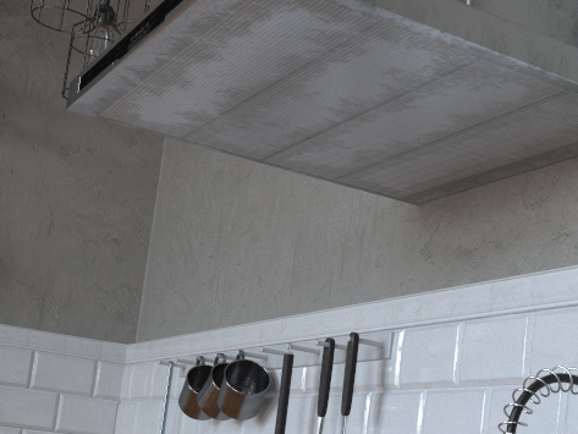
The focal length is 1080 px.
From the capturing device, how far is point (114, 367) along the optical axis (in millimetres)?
3445

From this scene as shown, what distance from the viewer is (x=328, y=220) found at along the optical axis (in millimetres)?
2514

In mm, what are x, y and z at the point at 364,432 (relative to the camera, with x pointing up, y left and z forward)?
(-420, -148, 2088)

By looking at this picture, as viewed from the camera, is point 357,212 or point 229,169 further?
point 229,169

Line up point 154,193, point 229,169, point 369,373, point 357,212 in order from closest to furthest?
point 369,373, point 357,212, point 229,169, point 154,193

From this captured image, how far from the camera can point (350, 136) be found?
181 centimetres

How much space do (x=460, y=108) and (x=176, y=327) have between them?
180 cm

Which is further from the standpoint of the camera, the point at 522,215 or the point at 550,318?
the point at 522,215

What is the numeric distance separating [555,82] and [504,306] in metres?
0.45

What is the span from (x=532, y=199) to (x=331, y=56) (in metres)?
0.54

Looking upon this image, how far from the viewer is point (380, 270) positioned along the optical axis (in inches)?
88.6

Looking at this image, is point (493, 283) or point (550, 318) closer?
point (550, 318)

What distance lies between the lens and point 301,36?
56.7 inches

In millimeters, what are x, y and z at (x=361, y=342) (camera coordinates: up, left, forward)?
(-241, -138, 2057)

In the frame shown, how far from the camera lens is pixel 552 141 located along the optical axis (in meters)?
1.70

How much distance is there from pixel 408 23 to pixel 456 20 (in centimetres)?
7

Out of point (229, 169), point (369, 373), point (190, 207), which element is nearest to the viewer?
point (369, 373)

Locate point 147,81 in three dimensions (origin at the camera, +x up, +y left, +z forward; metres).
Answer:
(0.20, 0.21, 1.68)

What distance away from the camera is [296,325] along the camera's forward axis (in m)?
2.44

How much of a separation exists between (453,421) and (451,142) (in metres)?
0.48

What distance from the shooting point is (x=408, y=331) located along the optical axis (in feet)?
6.64

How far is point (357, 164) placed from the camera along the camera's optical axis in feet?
6.41

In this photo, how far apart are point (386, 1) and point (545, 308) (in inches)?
23.8
